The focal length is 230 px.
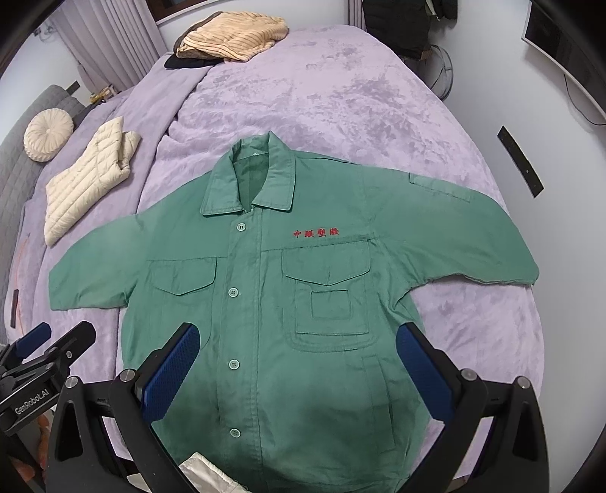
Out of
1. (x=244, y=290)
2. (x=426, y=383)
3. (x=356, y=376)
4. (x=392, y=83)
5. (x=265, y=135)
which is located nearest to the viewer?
(x=426, y=383)

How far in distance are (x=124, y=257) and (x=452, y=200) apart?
60.1 centimetres

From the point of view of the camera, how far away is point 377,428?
0.209 m

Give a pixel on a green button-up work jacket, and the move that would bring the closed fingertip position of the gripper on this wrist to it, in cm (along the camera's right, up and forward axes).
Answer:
[264,288], offset (-4.4, -0.1, 16.3)

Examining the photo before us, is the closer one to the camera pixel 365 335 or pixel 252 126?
pixel 365 335

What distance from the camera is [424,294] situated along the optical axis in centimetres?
29.3

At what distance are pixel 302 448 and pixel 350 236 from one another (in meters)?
0.293

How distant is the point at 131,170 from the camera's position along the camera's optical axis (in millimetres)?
448

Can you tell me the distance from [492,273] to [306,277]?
0.921 feet

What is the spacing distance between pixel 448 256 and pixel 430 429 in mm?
246

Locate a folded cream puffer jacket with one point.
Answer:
[87, 175]

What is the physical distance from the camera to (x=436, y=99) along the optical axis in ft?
1.419

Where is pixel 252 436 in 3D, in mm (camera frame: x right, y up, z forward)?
(-56, -215, 218)

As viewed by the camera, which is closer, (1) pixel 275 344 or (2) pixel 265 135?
(1) pixel 275 344

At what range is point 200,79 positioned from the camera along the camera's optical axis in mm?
621

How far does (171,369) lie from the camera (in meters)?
0.078

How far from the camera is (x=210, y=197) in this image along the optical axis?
0.372m

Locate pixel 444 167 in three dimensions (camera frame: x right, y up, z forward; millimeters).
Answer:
(274, 171, 351)

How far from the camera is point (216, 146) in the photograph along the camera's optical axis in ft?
1.445
